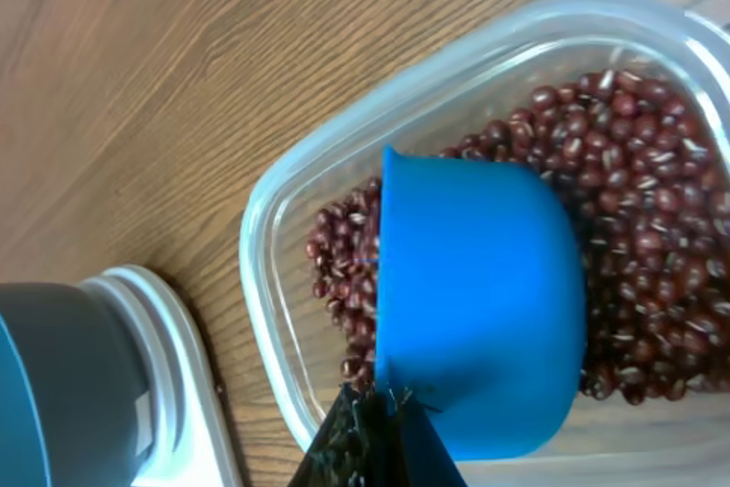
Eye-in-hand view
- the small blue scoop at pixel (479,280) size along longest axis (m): 0.072
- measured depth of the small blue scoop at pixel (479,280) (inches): 4.3
